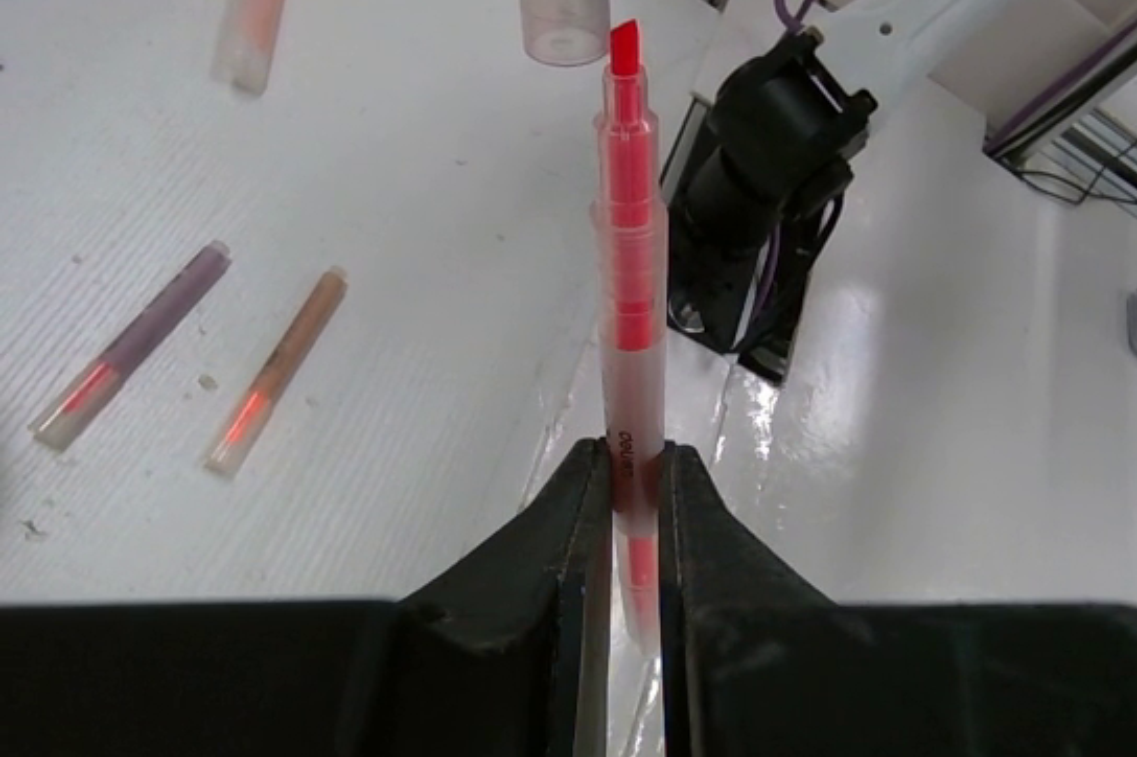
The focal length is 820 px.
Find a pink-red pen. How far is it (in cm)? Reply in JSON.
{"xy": [630, 210], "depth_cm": 9.9}
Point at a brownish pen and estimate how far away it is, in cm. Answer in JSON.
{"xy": [247, 421], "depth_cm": 38.0}
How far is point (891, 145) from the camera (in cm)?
69.4
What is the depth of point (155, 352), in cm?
37.5
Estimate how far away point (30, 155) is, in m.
0.39
